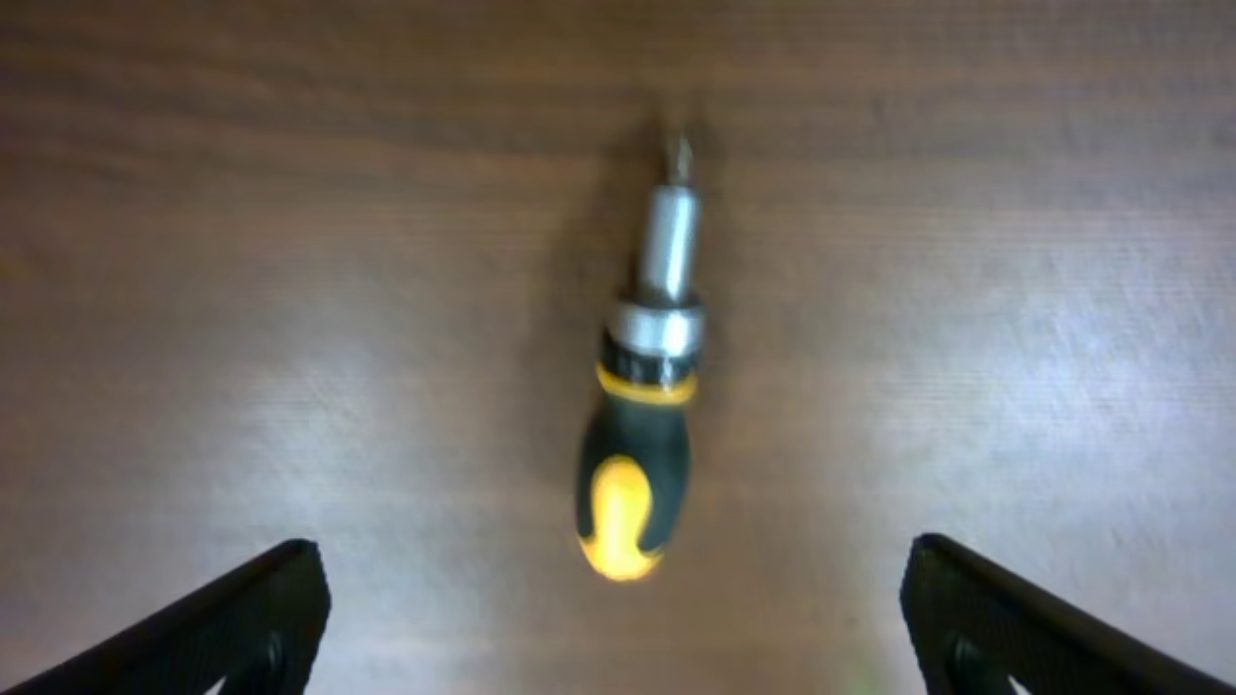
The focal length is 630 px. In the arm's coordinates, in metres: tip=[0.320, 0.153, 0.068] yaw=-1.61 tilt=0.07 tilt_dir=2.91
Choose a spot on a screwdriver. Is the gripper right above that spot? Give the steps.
Screwdriver: pixel (638, 446)
Spot straight below the gripper: (619, 369)
Error right in the picture ≈ 0.005 m
Error up in the picture ≈ -0.020 m
Picture right, in the arm's axes = (cos(yaw), sin(yaw)) = (cos(-1.61), sin(-1.61)) = (-0.039, -0.999)
Picture up, in the arm's axes = (-sin(yaw), cos(yaw)) = (0.999, -0.039)
Move = error right × picture right + error up × picture up = 0.005 × (-0.039, -0.999) + (-0.020) × (0.999, -0.039) = (-0.020, -0.004) m
Goal = tip + move = (0.320, 0.153) + (-0.020, -0.004) = (0.300, 0.149) m
Distance to move = √((-0.020)² + (-0.004)²) = 0.02040 m
Lined up (within 0.02 m)? 0.02040 ≥ 0.02, so no
